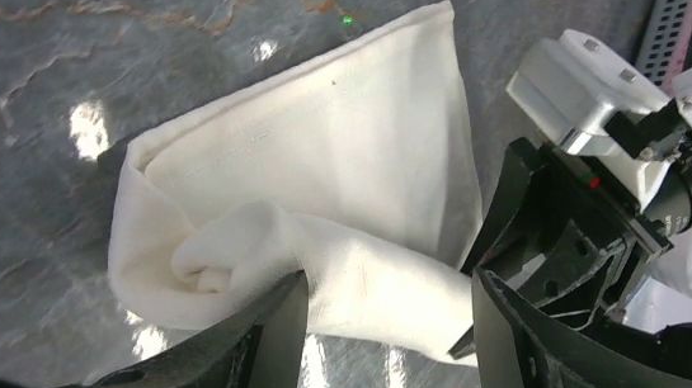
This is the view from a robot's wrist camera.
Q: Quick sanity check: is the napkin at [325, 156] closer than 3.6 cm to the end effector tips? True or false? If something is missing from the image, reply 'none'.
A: False.
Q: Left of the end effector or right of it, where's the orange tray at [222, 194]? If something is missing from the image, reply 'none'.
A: none
